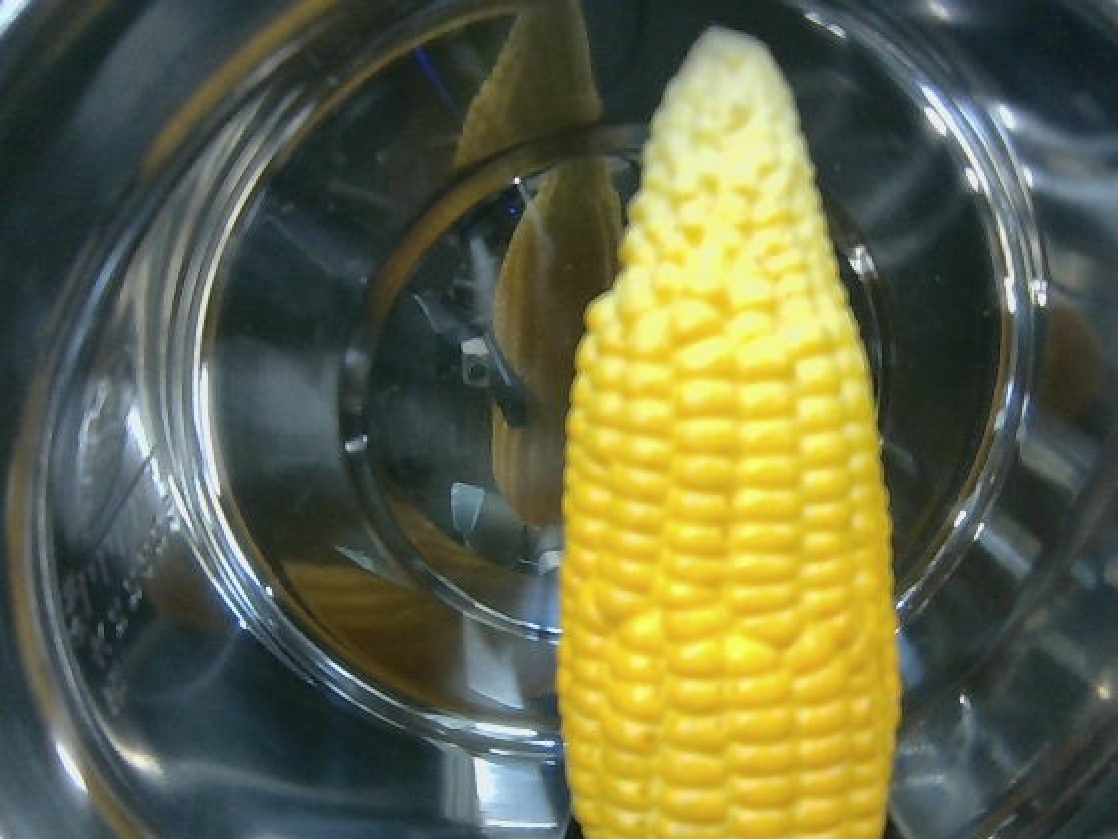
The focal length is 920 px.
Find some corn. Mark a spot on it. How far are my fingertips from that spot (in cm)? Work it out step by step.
Where the fingertips would meet: pixel (715, 814), depth ≈ 16.0 cm
Corn: pixel (729, 688), depth ≈ 10.7 cm
Ahead = object depth - fingertip depth = 10.7 - 16.0 = -5.3 cm
Right of the fingertips ≈ -0.2 cm
Down from the fingertips ≈ -3.4 cm
Straight-line distance = sqrt(ahead^2 + right^2 + down^2) = sqrt((-5.3)^2 + (-0.2)^2 + (-3.4)^2) = 6.3 cm
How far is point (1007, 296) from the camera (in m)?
0.202
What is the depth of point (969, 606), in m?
0.231
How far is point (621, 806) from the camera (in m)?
0.115
